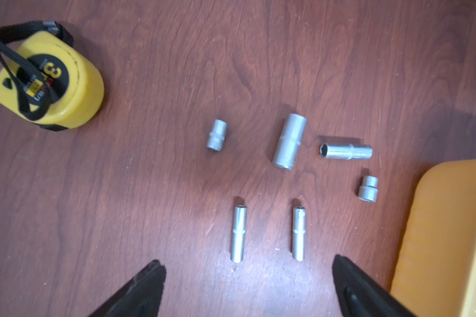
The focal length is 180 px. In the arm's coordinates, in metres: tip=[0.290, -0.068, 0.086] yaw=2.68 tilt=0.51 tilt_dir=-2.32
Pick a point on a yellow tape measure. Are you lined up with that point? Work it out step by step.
Yellow tape measure: at (46, 81)
Spot straight below the gripper: (240, 223)
Offset right in the image ≈ -0.133 m
Offset up in the image ≈ 0.104 m
Image right, in the arm's axes = (cos(yaw), sin(yaw)) = (cos(2.68), sin(2.68)) = (-0.895, 0.445)
Image up, in the arm's axes = (-sin(yaw), cos(yaw)) = (-0.445, -0.895)
Move = offset right × image right + offset up × image up = -0.133 × (-0.895, 0.445) + 0.104 × (-0.445, -0.895) = (0.073, -0.152) m
Target = tip + move = (0.290, -0.068) + (0.073, -0.152) = (0.363, -0.220) m
Distance to move = √(0.073² + (-0.152)²) = 0.169 m
Lined up (within 0.02 m)? 0.169 ≥ 0.02, so no
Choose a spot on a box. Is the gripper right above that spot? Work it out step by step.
Box: at (451, 227)
Spot straight below the gripper: (240, 223)
Offset right in the image ≈ 0.178 m
Offset up in the image ≈ -0.001 m
Image right, in the arm's axes = (cos(yaw), sin(yaw)) = (cos(2.68), sin(2.68)) = (-0.895, 0.445)
Image up, in the arm's axes = (-sin(yaw), cos(yaw)) = (-0.445, -0.895)
Move = offset right × image right + offset up × image up = 0.178 × (-0.895, 0.445) + (-0.001) × (-0.445, -0.895) = (-0.159, 0.080) m
Target = tip + move = (0.290, -0.068) + (-0.159, 0.080) = (0.131, 0.012) m
Distance to move = √((-0.159)² + 0.080²) = 0.178 m
Lined up (within 0.02 m)? 0.178 ≥ 0.02, so no
